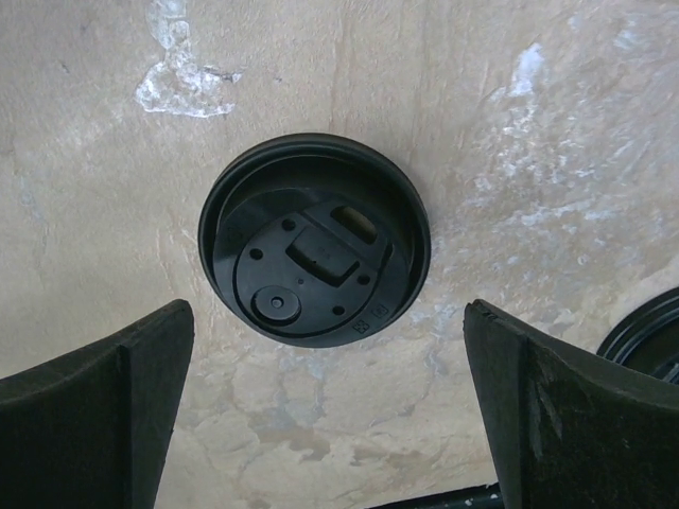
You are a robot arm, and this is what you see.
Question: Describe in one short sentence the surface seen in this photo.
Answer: It is a beige-brown surface with worn, whitish, shiny patches.

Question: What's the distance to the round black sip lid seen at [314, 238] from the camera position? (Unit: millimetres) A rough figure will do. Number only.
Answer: 162

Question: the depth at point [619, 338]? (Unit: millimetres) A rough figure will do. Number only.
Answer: 194

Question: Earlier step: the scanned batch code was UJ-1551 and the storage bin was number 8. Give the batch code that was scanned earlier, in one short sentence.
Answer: The scanned batch code was UJ-1551.

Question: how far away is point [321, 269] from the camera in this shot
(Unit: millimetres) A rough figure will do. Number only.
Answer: 169

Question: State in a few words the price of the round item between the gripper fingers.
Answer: Can't tell from the photo.

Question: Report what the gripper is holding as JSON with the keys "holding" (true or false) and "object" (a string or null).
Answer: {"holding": false, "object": null}

